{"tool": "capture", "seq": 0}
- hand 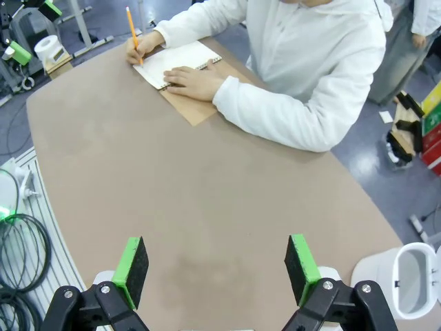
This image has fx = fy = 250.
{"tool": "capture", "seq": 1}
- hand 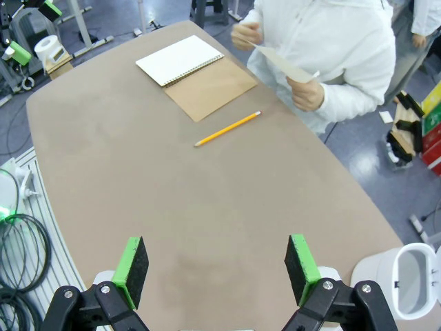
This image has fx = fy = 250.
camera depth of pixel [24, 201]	58cm
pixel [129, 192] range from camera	48cm
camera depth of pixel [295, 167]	53cm
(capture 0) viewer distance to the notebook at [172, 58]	64cm
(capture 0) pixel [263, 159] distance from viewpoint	53cm
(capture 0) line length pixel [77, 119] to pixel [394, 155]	189cm
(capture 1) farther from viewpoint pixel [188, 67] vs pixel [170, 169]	pixel [188, 67]
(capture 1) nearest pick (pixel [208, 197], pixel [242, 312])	pixel [242, 312]
